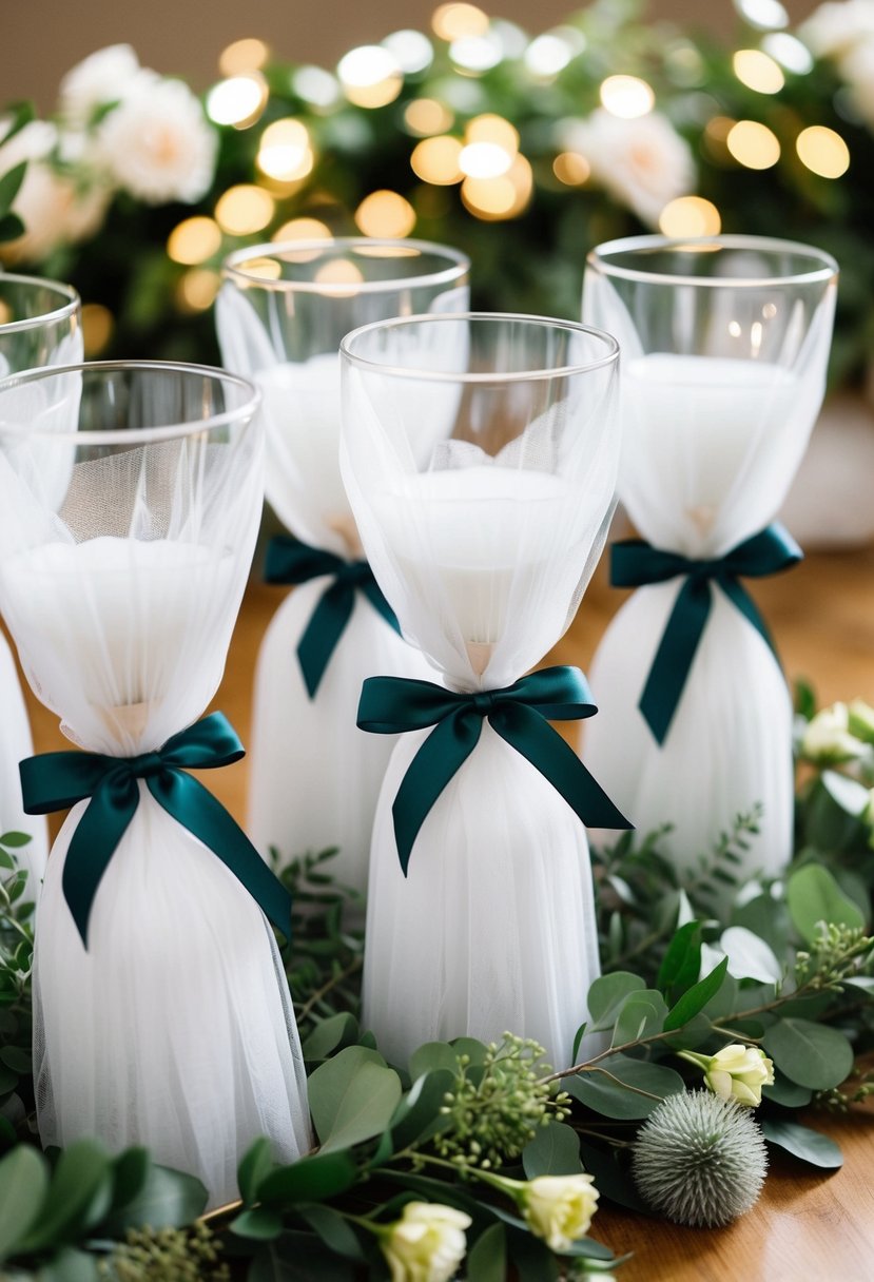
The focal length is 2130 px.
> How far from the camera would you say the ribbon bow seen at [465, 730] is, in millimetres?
From where the picture was taken, the ribbon bow seen at [465, 730] is about 657 millimetres away.
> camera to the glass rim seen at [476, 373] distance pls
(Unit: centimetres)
Seen from the camera, the glass rim seen at [476, 373] lies at a depth of 64.9 centimetres.
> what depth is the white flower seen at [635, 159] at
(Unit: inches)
The white flower seen at [635, 159] is at a depth of 41.5 inches.
